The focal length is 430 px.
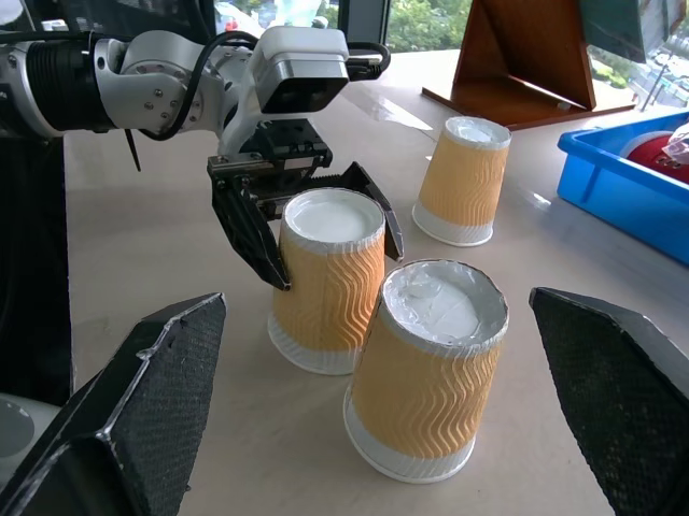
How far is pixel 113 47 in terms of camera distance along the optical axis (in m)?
0.285

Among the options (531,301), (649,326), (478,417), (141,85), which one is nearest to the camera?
(649,326)

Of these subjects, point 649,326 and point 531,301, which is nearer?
point 649,326

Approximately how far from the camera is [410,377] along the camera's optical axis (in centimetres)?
17.3

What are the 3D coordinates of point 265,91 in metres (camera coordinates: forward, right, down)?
(0.228, -0.037, -0.090)

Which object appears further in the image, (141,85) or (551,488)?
(141,85)

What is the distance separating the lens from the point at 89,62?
0.277 m

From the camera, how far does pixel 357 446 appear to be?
0.213 metres

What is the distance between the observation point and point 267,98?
22.8cm

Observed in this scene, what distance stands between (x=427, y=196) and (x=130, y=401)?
0.324 metres

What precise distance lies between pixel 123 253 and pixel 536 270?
0.319 metres

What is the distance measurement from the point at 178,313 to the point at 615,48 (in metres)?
0.608

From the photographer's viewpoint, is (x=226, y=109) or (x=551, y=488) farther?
(x=226, y=109)

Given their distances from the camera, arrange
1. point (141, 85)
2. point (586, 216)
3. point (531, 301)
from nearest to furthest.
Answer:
1. point (531, 301)
2. point (141, 85)
3. point (586, 216)

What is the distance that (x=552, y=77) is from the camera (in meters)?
0.635

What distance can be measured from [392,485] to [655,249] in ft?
1.099

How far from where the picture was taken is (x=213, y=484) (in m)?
0.196

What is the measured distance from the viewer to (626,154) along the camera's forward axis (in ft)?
1.436

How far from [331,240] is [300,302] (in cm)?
3.9

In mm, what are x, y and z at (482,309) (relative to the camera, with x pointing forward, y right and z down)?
(177, 62, 21)

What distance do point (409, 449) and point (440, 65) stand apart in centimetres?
76.0

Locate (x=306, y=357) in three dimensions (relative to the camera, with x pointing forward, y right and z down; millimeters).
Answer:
(246, -16, 57)

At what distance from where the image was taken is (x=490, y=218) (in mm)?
353
